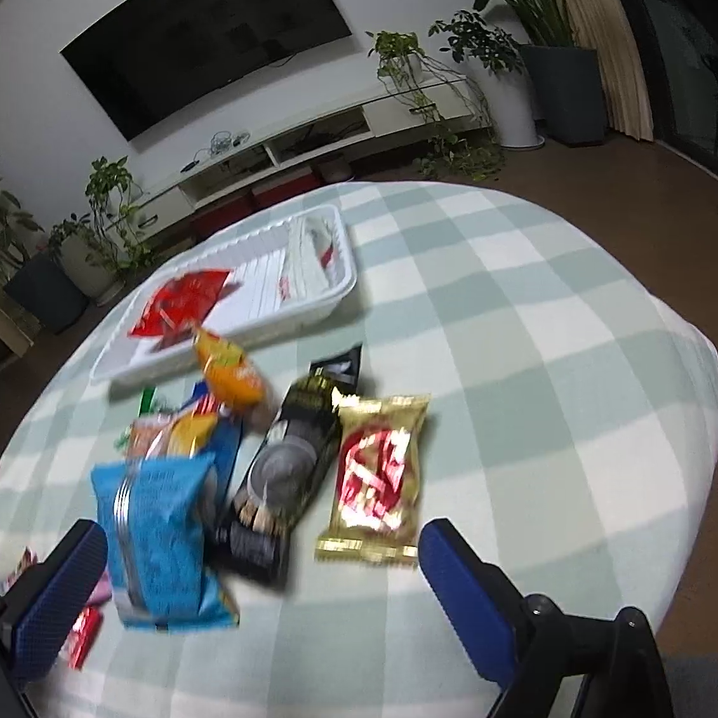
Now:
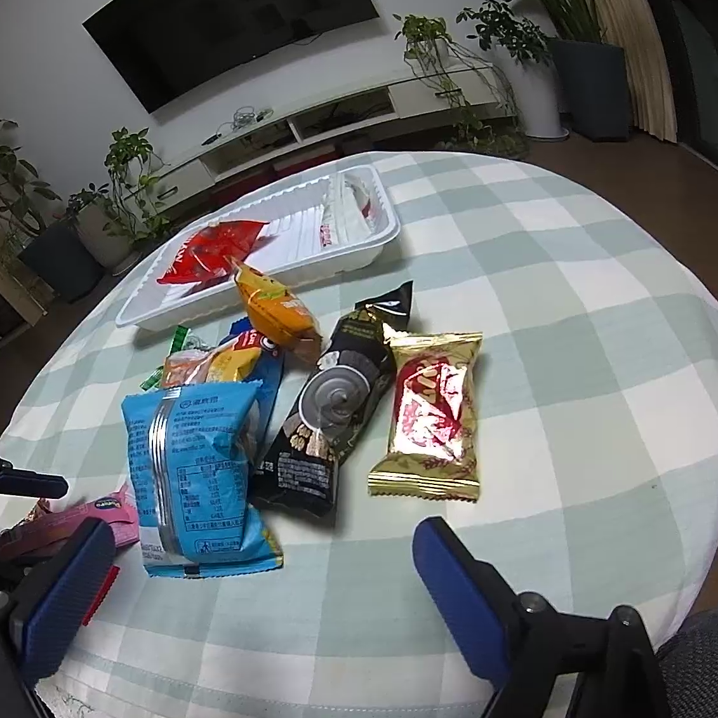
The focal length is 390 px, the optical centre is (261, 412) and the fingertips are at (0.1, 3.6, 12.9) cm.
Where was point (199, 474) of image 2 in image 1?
[159, 545]
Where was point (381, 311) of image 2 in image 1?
[329, 378]
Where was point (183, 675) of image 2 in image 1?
[156, 717]
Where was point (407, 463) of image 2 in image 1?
[348, 534]
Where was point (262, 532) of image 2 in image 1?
[219, 595]
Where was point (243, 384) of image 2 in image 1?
[197, 458]
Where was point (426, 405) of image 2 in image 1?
[367, 476]
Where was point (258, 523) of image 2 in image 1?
[215, 586]
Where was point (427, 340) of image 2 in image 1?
[374, 405]
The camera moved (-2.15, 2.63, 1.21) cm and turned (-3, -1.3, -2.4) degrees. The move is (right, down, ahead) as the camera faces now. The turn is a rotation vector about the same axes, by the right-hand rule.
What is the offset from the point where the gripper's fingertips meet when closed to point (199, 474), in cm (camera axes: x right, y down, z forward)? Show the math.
In image 1: (159, 545)
Lens distortion: too large to triangulate
Depth by eye ≈ 17.5 cm
Right of the camera = (x - centre x) * depth / focal length = (199 - 261) * 17.5 / 390 = -2.8 cm
Down from the camera = (y - centre y) * depth / focal length = (474 - 412) * 17.5 / 390 = 2.8 cm
From the fingertips = (right, down, depth) - fingertips = (-2.8, 2.8, 17.5) - (0.1, 3.6, 12.9) = (-2.9, -0.8, 4.6) cm
Is that point where the fingertips would close? no
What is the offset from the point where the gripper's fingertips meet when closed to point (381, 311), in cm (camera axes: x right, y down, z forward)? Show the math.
In image 1: (329, 378)
Lens distortion: too large to triangulate
Depth by eye ≈ 20.4 cm
Right of the camera ≈ 6.6 cm
Down from the camera ≈ -5.6 cm
From the fingertips = (right, down, depth) - fingertips = (6.6, -5.6, 20.4) - (0.1, 3.6, 12.9) = (6.5, -9.2, 7.5) cm
Is that point where the fingertips would close? no
